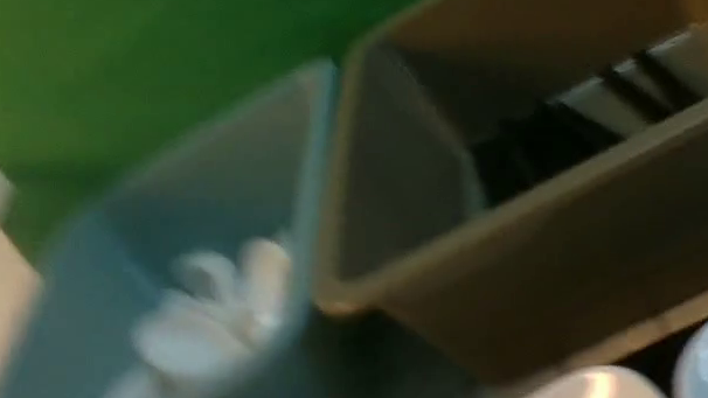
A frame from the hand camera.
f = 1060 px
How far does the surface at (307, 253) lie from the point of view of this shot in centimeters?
47 cm.
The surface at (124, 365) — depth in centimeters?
66 cm.
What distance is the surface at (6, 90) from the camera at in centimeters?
73 cm.
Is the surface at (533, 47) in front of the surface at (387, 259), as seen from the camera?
No.
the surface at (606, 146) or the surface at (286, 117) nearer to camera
The surface at (606, 146).
